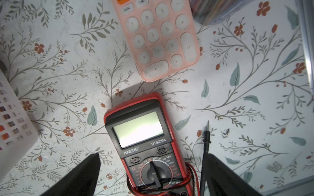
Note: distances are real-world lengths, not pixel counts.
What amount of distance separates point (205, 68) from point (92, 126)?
0.664 feet

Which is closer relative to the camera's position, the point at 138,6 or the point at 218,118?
the point at 138,6

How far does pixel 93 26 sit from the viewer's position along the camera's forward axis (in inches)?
6.00

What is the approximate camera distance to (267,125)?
0.191 m

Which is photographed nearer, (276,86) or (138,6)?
(138,6)

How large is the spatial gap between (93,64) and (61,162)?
18.1 centimetres

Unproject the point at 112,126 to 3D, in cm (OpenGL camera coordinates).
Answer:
(-5.9, -3.4, -14.4)

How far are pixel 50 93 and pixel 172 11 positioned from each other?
0.709ft

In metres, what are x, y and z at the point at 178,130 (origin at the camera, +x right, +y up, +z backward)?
(0.035, -0.051, -0.190)

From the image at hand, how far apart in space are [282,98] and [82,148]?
338 mm

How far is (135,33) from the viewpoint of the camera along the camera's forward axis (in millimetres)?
147

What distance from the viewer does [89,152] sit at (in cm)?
19.6

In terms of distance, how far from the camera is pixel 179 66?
0.522 feet

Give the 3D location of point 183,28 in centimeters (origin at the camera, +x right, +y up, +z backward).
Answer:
(3.5, 8.6, -14.9)

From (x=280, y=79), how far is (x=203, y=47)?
12.7 cm

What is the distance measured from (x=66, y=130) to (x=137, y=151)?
0.434 ft

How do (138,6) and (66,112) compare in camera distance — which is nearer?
(138,6)

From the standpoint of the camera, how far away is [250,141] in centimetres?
19.7

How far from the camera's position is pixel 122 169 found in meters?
0.207

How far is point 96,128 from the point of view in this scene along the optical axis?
18.6cm

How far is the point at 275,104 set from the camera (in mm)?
184
